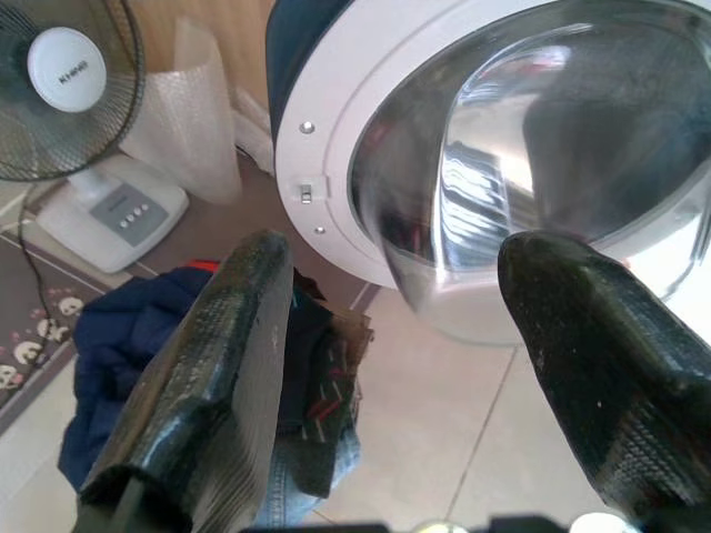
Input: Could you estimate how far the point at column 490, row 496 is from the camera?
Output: around 692 mm
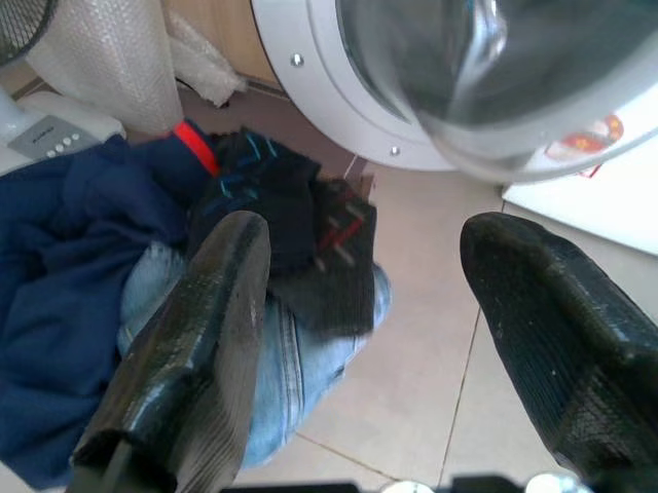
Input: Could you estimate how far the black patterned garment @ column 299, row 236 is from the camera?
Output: around 260 mm
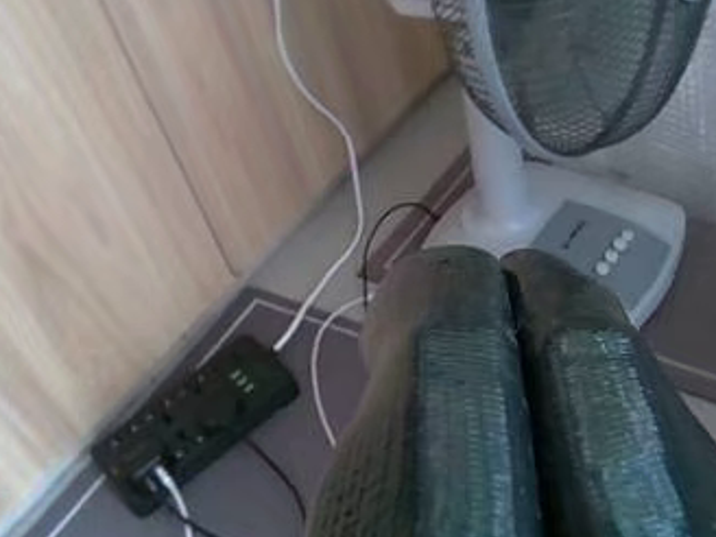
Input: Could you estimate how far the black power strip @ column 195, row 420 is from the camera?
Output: around 881 mm
